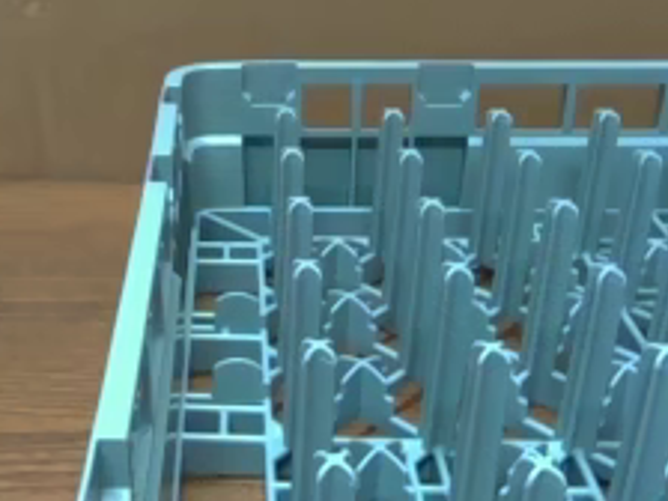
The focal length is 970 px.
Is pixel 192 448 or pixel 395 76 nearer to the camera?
pixel 192 448

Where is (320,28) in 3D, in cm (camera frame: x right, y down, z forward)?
(-1.0, -13.5, 59.0)

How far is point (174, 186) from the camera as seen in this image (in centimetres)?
40.7

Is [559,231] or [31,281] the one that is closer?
[559,231]

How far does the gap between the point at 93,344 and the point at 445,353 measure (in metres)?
0.18

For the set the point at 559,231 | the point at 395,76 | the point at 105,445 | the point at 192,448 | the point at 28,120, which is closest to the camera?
the point at 105,445

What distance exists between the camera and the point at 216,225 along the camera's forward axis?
532 mm

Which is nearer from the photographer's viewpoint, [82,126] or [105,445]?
[105,445]

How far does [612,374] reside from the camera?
407 mm

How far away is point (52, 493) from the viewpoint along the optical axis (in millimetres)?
367

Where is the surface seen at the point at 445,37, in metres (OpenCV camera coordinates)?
(0.065, -0.129, 0.597)

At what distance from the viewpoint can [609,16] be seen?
595mm

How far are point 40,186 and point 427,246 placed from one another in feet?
0.97

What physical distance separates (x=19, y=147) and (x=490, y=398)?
1.391 feet

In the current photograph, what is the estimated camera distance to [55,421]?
1.327ft

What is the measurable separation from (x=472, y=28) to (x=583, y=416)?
290 millimetres

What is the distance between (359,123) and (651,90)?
162 millimetres

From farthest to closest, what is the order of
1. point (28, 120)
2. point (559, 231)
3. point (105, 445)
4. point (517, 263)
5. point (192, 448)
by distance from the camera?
point (28, 120) → point (517, 263) → point (559, 231) → point (192, 448) → point (105, 445)

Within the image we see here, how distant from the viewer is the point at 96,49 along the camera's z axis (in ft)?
1.93

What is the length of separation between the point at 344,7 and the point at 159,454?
0.36 meters

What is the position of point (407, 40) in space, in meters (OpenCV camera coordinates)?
(0.042, -0.128, 0.596)

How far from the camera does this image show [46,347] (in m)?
0.46

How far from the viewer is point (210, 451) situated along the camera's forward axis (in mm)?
370
